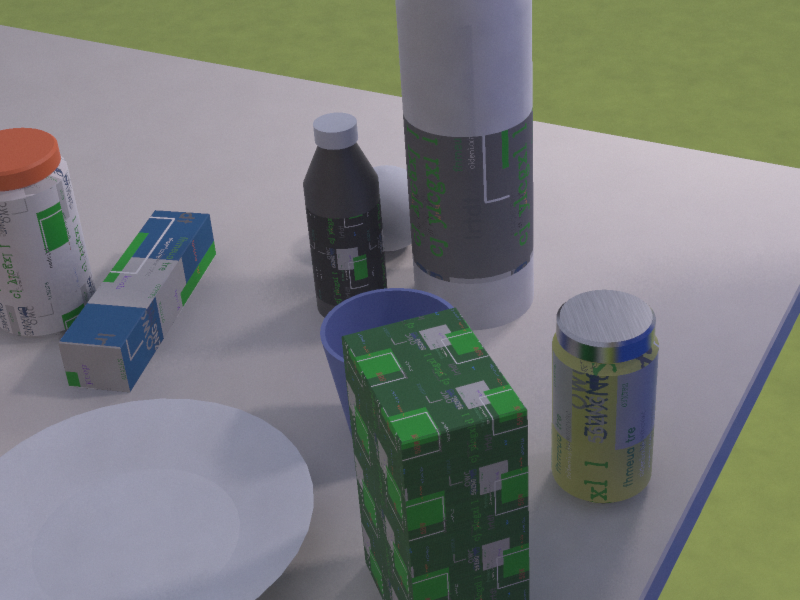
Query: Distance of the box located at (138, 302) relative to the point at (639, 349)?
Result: approx. 37.8 centimetres
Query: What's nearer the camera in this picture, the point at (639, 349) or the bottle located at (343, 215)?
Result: the point at (639, 349)
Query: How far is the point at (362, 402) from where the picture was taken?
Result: approx. 67.4 centimetres
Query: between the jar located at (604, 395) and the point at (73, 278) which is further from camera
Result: the point at (73, 278)
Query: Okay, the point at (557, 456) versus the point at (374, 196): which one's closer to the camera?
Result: the point at (557, 456)
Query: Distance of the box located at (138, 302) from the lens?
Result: approx. 94.8 centimetres
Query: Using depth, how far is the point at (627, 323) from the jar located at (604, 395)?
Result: approx. 4.2 centimetres
